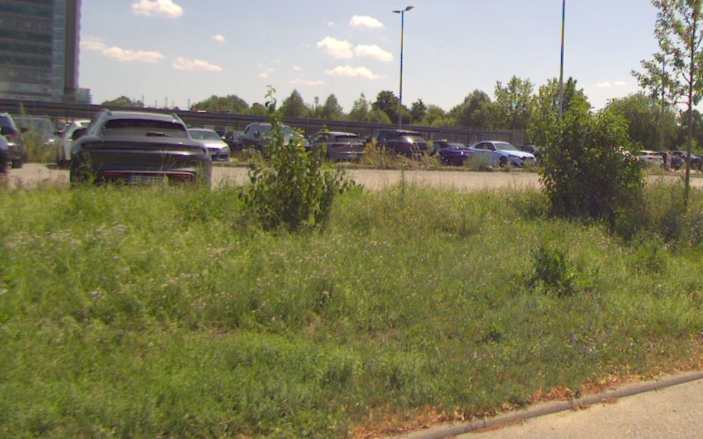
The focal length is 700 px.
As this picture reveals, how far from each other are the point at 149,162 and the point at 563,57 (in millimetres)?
26993

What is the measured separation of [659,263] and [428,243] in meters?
2.65

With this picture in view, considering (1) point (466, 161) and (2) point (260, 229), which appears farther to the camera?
(1) point (466, 161)

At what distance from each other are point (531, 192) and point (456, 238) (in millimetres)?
2373

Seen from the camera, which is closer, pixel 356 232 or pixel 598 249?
pixel 598 249

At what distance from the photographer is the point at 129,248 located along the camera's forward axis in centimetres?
663

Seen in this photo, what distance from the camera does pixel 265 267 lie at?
5875 mm

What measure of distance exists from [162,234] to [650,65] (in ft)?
25.2

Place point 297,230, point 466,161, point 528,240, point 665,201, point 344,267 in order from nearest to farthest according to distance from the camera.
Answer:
1. point 344,267
2. point 528,240
3. point 297,230
4. point 665,201
5. point 466,161

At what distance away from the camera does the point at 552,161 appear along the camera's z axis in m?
10.4

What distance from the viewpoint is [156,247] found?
636 cm

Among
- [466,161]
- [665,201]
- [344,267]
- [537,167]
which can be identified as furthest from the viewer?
[466,161]

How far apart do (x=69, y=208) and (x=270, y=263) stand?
3.14 m

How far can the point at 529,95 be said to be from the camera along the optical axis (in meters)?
69.9

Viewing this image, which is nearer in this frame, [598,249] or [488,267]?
[488,267]

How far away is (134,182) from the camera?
32.1ft

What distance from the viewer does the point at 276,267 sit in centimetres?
642

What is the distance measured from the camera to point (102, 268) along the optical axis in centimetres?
589

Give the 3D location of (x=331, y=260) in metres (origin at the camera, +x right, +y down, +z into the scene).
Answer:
(-0.17, 0.37, 6.78)

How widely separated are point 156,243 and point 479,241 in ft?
12.2

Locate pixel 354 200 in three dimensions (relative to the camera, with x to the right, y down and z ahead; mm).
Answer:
(57, -242, 9236)

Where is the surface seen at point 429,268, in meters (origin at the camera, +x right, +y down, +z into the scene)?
(0.77, 0.46, 6.79)

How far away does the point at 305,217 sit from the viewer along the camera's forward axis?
8.13 meters
